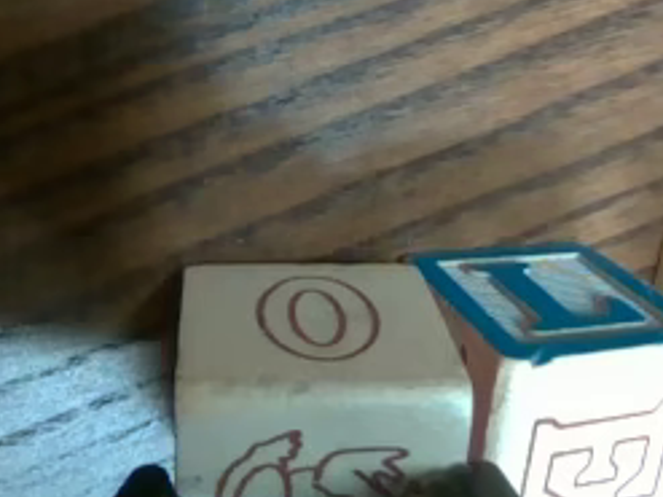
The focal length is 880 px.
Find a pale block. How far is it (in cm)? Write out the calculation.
Pixel: (323, 382)
Endpoints: (178, 440), (465, 440)
Apparent span = 465 - 178 = 287 px
Actual span ~ 2.9 cm
Depth = focal length * actual span / apparent span = 880 * 2.9 / 287 = 8.9 cm
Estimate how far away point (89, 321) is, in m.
0.112
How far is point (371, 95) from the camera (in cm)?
11.2
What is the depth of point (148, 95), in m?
0.104
